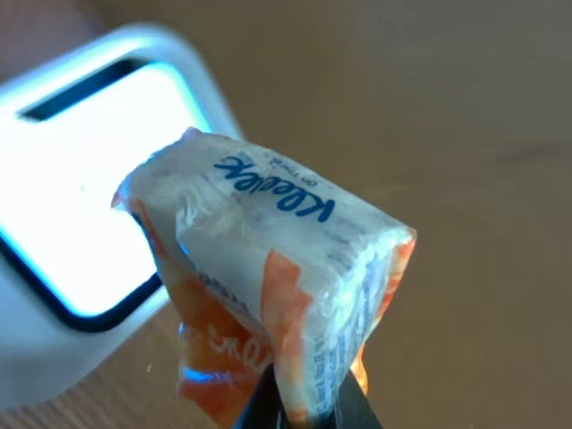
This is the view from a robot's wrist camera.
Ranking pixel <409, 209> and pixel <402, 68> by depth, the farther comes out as pixel <409, 209>.
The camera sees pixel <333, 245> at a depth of 76 millimeters.
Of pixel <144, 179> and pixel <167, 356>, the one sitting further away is pixel <167, 356>.
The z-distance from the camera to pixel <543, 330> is 257 millimeters.
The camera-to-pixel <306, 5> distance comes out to 218 millimeters.
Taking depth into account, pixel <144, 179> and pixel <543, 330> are 250 millimeters apart.
